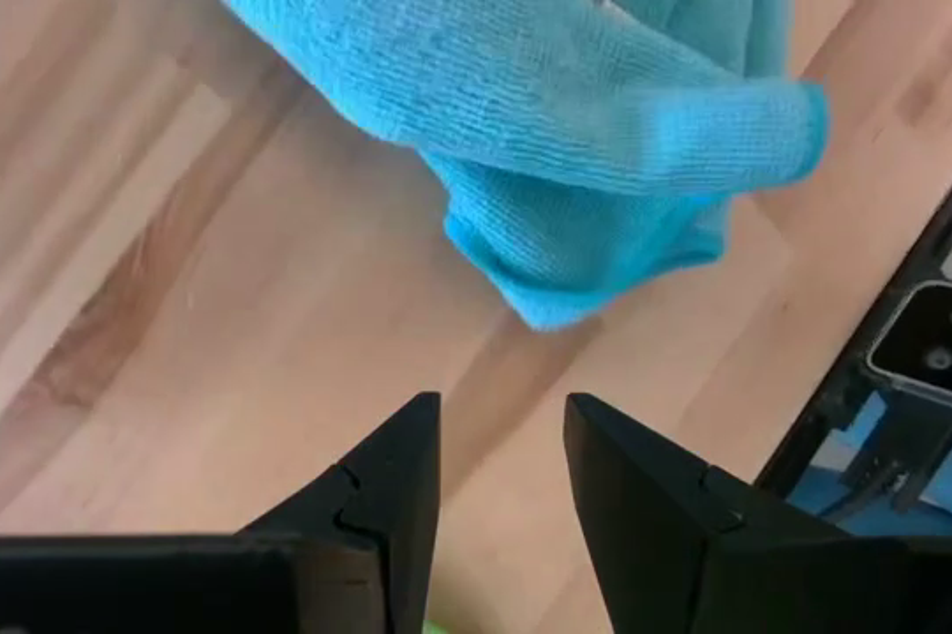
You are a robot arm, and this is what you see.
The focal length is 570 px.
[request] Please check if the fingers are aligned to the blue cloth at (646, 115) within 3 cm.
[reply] No
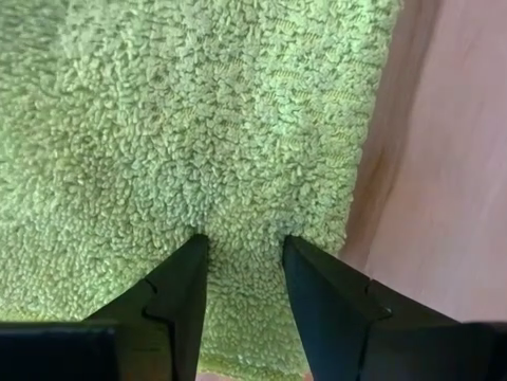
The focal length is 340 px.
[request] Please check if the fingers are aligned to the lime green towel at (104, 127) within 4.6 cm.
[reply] No
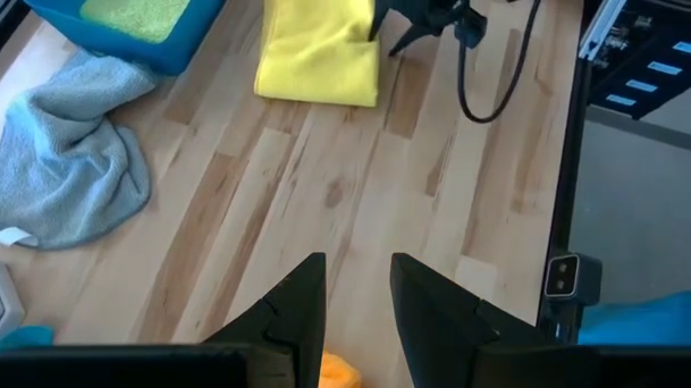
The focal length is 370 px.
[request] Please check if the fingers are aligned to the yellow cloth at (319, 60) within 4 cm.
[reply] No
